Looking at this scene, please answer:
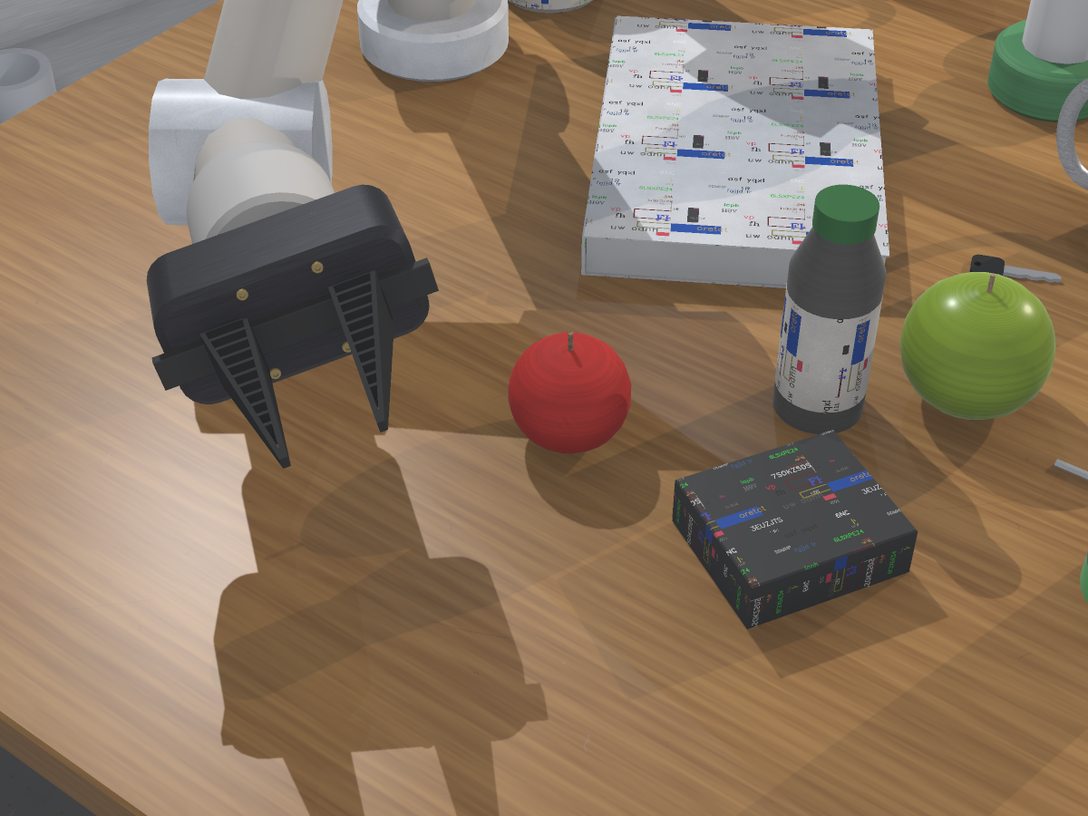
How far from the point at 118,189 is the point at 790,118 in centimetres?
40.9

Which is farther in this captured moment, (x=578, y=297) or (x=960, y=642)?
(x=578, y=297)

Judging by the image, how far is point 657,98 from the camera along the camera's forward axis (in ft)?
3.41

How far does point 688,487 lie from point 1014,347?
0.18m

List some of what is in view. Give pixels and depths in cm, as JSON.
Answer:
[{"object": "key", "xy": [1009, 270], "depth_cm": 94.8}, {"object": "bottle", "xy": [830, 315], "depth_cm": 80.0}]

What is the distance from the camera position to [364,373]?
0.67 m

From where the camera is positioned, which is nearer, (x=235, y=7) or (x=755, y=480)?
(x=755, y=480)

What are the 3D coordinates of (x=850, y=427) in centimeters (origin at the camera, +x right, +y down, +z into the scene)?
(15.7, 1.0, 85.6)

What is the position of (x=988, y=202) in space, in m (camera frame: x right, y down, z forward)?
(0.266, -0.123, 1.002)

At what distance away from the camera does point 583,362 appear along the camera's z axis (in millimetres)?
809

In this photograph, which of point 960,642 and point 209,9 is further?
point 209,9

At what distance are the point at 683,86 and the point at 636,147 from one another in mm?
75

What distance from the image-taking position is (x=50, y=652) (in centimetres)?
74.7

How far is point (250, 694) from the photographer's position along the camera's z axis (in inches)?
28.72

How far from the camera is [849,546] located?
75.5cm

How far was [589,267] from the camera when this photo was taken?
948 mm

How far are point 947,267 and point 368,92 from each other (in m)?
0.39

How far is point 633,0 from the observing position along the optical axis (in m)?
1.19
